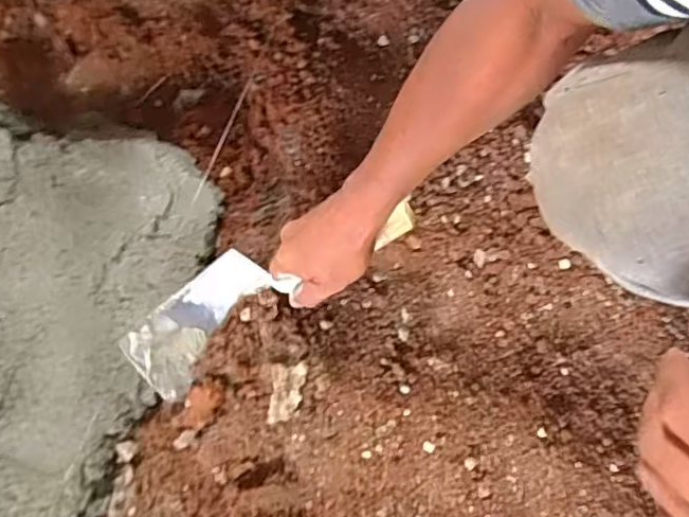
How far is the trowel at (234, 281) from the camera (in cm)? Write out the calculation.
Edges: (150, 389), (407, 201)
Actual span ≈ 30.3 cm
Apparent span = √((407 - 150)² + (389 - 201)²) = 318 px
Focal length ≈ 610 px
Distance = focal length · actual span / apparent span = 610 · 30.3 / 318 = 58.1 cm
